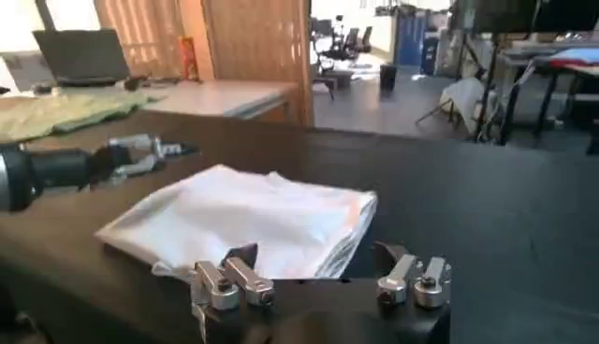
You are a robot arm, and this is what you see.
The spot at column 326, row 36 sits deeper in the scene than the T-shirt at column 243, row 220, by 568cm.
The distance of the spot at column 389, row 125 from the T-shirt at column 243, row 220 is about 324cm.
As far as I can tell, the spot at column 401, row 122 is 346cm from the camera.
As far as I can tell, the spot at column 357, row 183 is 50cm from the camera.
Between the spot at column 254, row 99 and the spot at column 15, row 236, the one that comes first in depth is the spot at column 15, row 236.
In the depth comparison of the spot at column 389, row 125 and the spot at column 138, row 235, the closer one is the spot at column 138, row 235.
Measured point to point, the spot at column 401, row 122 and the spot at column 357, row 183 are 320cm apart.
Taking depth into account, the spot at column 254, row 99 and the spot at column 15, row 236 are 81cm apart.
